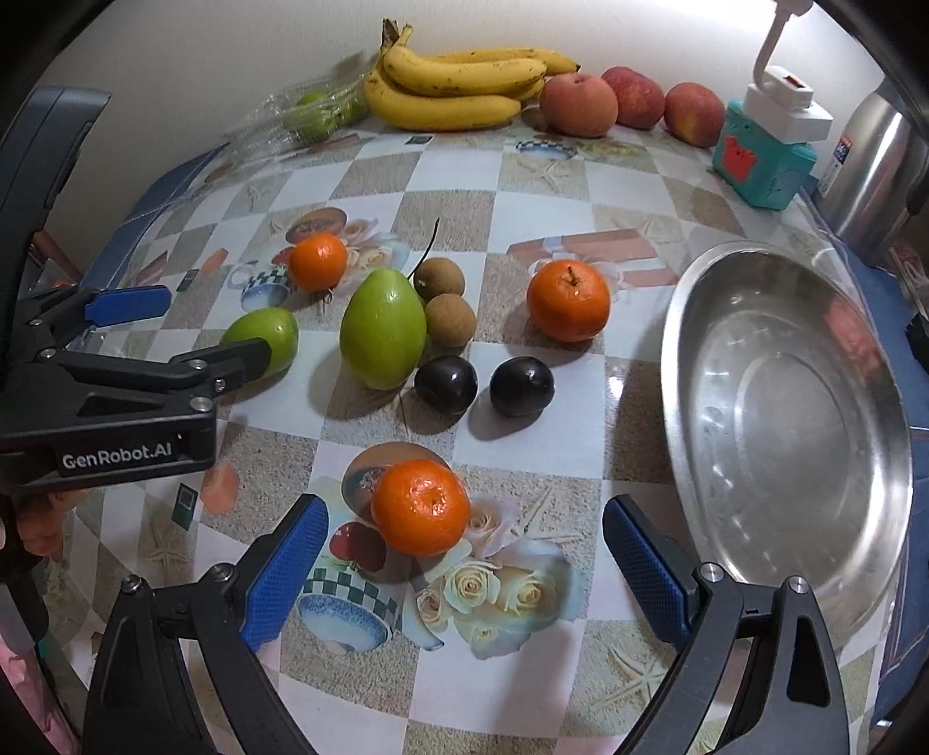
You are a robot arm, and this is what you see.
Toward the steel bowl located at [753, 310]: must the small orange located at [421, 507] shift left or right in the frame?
right
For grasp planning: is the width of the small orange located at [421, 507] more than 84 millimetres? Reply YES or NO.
NO
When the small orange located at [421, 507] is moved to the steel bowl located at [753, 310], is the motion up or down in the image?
up
